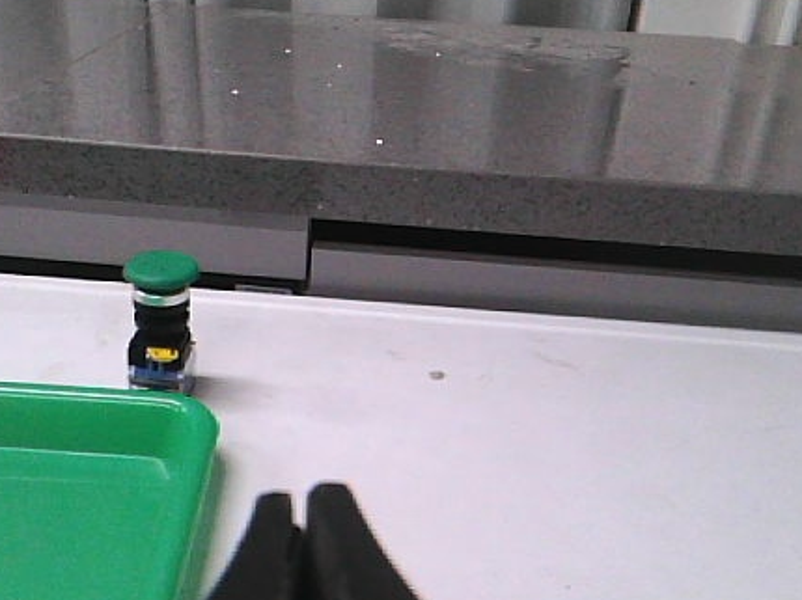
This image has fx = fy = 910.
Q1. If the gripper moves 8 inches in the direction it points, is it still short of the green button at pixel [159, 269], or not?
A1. Yes.

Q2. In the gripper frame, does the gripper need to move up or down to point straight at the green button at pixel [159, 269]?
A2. Down.

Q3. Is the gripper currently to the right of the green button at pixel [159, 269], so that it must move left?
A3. Yes.

